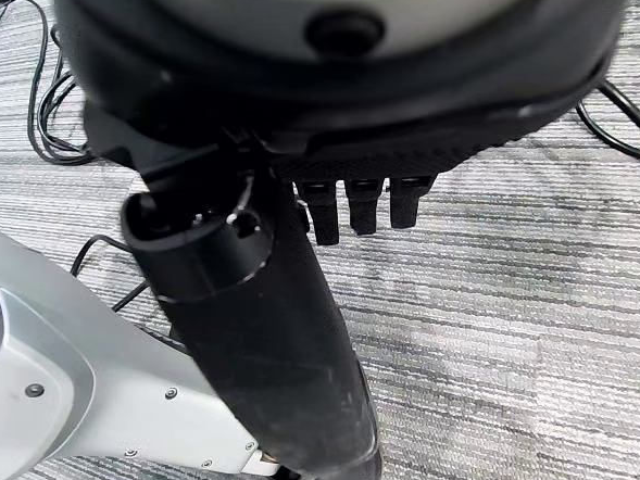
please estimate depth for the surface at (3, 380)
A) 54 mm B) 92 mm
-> B)
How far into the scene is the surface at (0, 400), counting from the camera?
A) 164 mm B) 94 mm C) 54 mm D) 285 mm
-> B)
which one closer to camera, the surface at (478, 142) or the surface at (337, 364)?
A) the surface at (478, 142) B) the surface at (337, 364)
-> A)
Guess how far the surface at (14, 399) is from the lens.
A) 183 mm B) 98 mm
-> B)
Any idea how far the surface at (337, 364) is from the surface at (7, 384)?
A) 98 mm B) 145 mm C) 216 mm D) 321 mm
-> A)
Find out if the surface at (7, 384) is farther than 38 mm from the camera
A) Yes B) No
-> A)
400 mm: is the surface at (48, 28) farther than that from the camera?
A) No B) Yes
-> B)
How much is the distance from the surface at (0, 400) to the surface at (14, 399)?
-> 4 mm.
